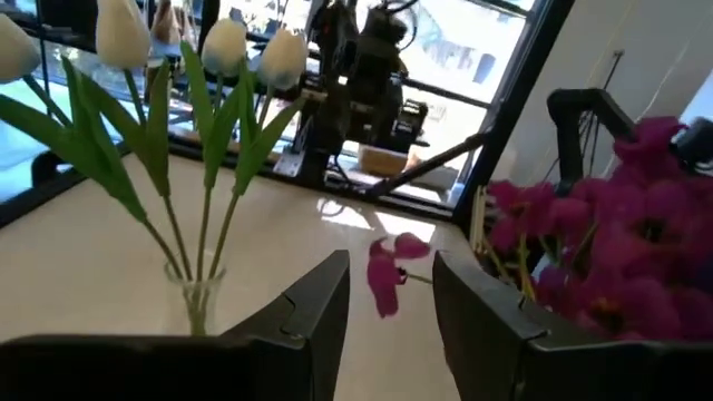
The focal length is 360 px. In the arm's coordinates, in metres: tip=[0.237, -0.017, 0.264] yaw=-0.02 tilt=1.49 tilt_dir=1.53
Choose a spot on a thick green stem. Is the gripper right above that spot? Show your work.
Thick green stem: pixel (167, 199)
Spot straight below the gripper: below the picture
Offset right in the picture: about -0.137 m
Offset up in the picture: about 0.158 m
Picture right, in the arm's axes = (cos(yaw), sin(yaw)) = (cos(-0.02), sin(-0.02)) = (1.000, -0.020)
Picture up, in the arm's axes = (-sin(yaw), cos(yaw)) = (0.020, 1.000)
Move = offset right * picture right + offset up * picture up = -0.137 * (1.000, -0.020) + 0.158 * (0.020, 1.000) = (-0.134, 0.161) m
Target = tip + move = (0.237, -0.017) + (-0.134, 0.161) = (0.103, 0.144) m
Length of the move = sqrt((-0.134)^2 + 0.161^2) = 0.209 m
Lined up (within 0.02 m)? 0.209 >= 0.02, so no
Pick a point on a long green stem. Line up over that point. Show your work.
Long green stem: pixel (127, 71)
Spot straight below the gripper: below the picture
Offset right in the picture: about -0.169 m
Offset up in the picture: about 0.157 m
Picture right, in the arm's axes = (cos(yaw), sin(yaw)) = (cos(-0.02), sin(-0.02)) = (1.000, -0.020)
Picture up, in the arm's axes = (-sin(yaw), cos(yaw)) = (0.020, 1.000)
Move = offset right * picture right + offset up * picture up = -0.169 * (1.000, -0.020) + 0.157 * (0.020, 1.000) = (-0.166, 0.160) m
Target = tip + move = (0.237, -0.017) + (-0.166, 0.160) = (0.071, 0.143) m
Length of the move = sqrt((-0.166)^2 + 0.160^2) = 0.231 m
Already lined up (within 0.02 m)? 0.231 >= 0.02, so no
